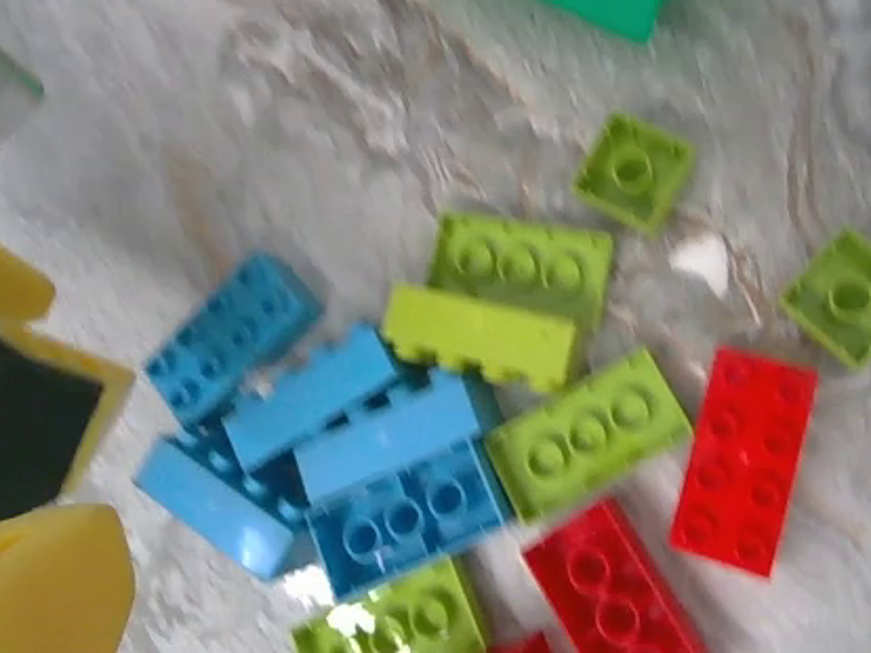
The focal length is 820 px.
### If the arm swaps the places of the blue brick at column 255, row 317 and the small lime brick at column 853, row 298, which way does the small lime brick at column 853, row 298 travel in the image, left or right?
left

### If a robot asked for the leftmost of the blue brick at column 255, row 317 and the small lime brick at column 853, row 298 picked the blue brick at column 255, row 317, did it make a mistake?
no

